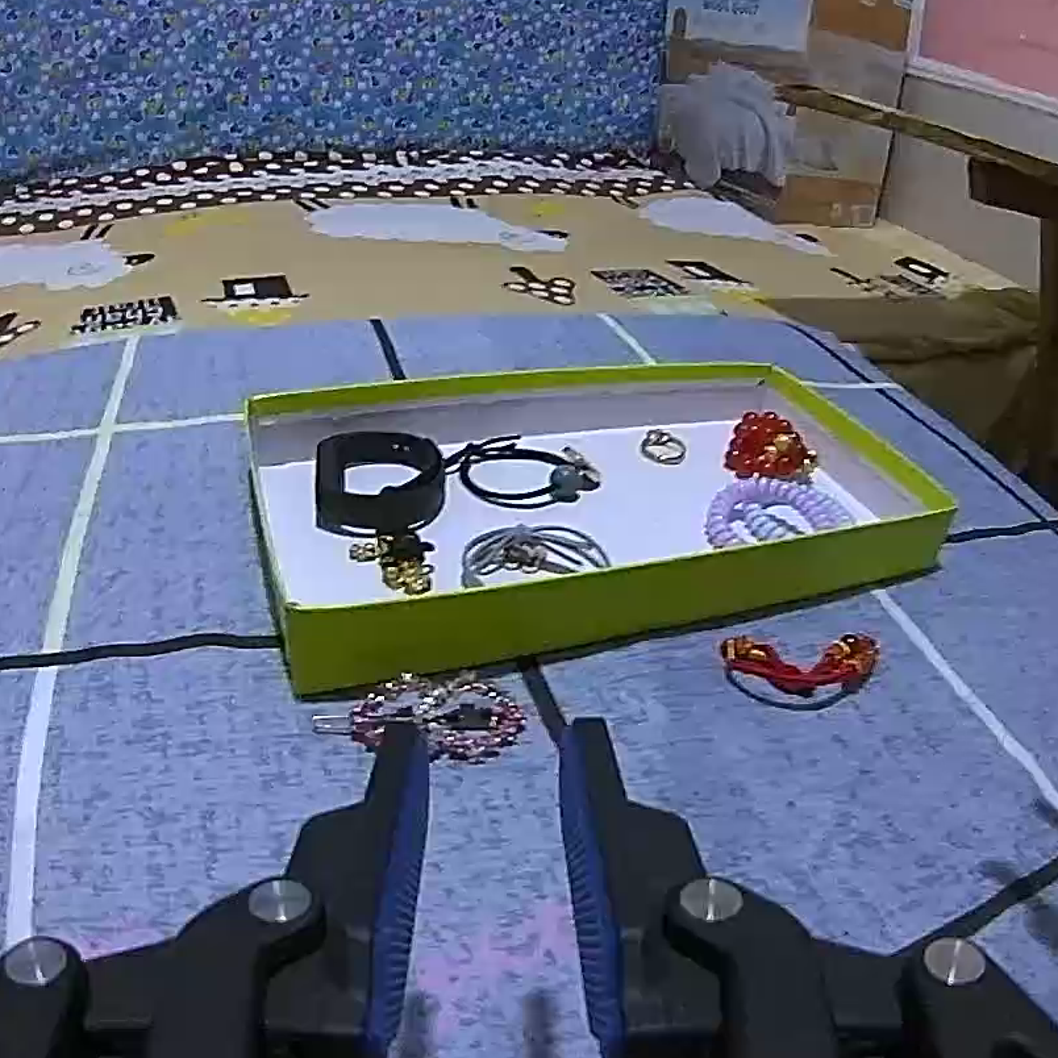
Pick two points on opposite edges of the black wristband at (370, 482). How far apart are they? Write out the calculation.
Real size ≈ 4.9 cm
Edge pixels: (316, 482), (444, 482)
Size in pixels = 444 − 316 = 128 px
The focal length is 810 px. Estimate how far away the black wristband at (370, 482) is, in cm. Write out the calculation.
Distance from the camera = focal length × real size / size in pixels = 810 × 4.9 / 128 = 31.0 cm
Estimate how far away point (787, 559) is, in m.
0.278
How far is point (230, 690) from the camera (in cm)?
23.6
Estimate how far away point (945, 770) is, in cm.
22.7
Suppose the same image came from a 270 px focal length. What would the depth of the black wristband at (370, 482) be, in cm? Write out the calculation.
Distance from the camera = focal length × real size / size in pixels = 270 × 4.9 / 128 = 10.3 cm
